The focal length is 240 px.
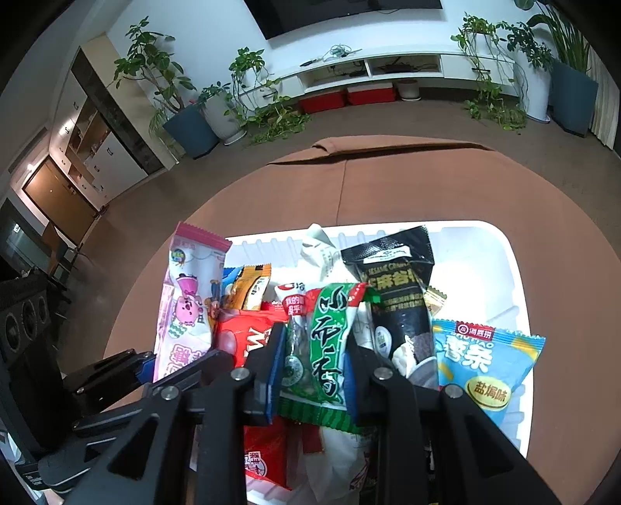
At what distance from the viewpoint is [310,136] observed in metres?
1.533

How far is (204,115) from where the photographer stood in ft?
5.628

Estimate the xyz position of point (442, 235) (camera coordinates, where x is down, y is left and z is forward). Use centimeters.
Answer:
(-2.4, -9.4, 15.1)

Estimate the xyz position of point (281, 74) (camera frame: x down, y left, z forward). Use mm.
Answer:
(-1595, 243, 1466)

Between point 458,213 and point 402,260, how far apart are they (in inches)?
4.83

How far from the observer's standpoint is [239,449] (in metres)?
0.047

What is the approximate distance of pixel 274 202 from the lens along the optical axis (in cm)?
27.8

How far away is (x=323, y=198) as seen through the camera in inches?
9.96

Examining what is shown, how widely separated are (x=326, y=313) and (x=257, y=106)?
85.37 inches

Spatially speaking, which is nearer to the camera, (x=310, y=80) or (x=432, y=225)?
(x=432, y=225)

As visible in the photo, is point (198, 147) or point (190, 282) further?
point (198, 147)

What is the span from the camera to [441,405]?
0.196 ft

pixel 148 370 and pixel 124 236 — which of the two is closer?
pixel 148 370

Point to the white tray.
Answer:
(516, 288)

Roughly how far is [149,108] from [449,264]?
120.43 inches

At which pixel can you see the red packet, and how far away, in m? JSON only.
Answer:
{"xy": [241, 338], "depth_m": 0.132}

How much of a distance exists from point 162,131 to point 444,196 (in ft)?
9.510

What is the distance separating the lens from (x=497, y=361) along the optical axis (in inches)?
3.39

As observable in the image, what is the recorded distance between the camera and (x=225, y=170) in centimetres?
167.8
